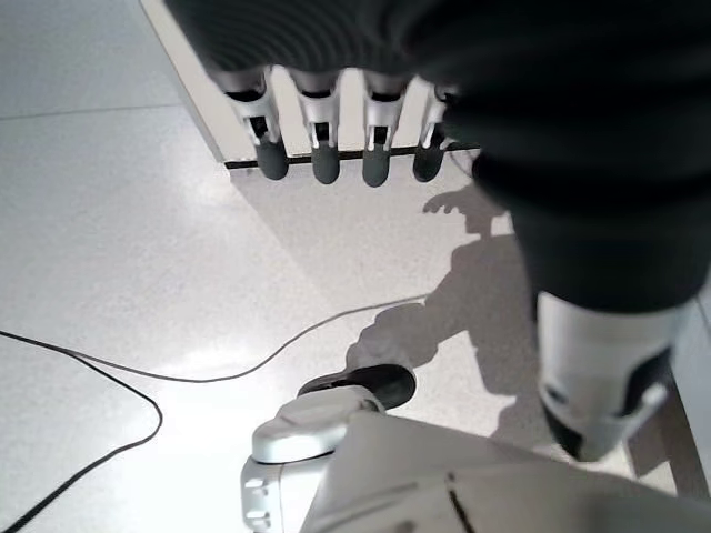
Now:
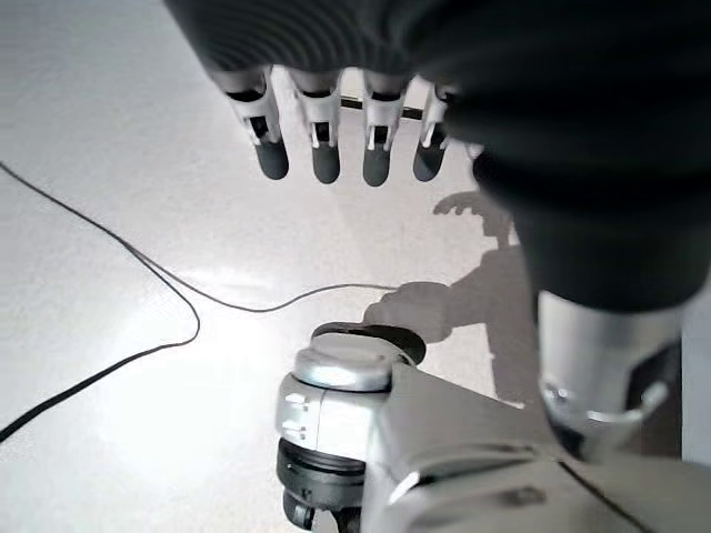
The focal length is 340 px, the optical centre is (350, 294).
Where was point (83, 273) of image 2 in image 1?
[46, 400]
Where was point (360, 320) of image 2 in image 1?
[343, 367]
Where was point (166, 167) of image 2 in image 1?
[110, 269]
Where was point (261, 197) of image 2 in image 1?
[215, 270]
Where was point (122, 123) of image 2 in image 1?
[59, 238]
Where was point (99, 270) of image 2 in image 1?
[61, 392]
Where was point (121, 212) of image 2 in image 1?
[73, 326]
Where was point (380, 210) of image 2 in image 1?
[334, 252]
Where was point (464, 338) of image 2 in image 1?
[451, 352]
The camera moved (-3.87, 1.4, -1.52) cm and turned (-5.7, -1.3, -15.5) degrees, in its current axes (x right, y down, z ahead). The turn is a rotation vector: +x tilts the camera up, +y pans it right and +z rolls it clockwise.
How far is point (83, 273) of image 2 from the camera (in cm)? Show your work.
Same point in image 1: (46, 400)
Lens distortion: small
With the camera's turn undone = (46, 400) rotated by (5.7, 1.3, 15.5) degrees = (51, 282)
Parallax in x = 51 - 83 = -32 px
Pixels from centre = 51 - 350 = -299 px
Depth = (focal length * move right - pixels from centre * move ahead) / parallax = (340 * (-3.87) - (-299) * (-1.52)) / (-32) = (-1315.8 - 454.48) / (-32) = -1770.28 / (-32) = 55.3 cm
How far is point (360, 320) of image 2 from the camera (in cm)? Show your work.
Same point in image 1: (343, 367)
Lens distortion: small
With the camera's turn undone = (343, 367) rotated by (5.7, 1.3, 15.5) degrees = (336, 329)
Parallax in x = 336 - 360 = -24 px
Pixels from centre = 336 - 350 = -14 px
Depth = (focal length * move right - pixels from centre * move ahead) / parallax = (340 * (-3.87) - (-14) * (-1.52)) / (-24) = (-1315.8 - 21.28) / (-24) = -1337.08 / (-24) = 55.7 cm
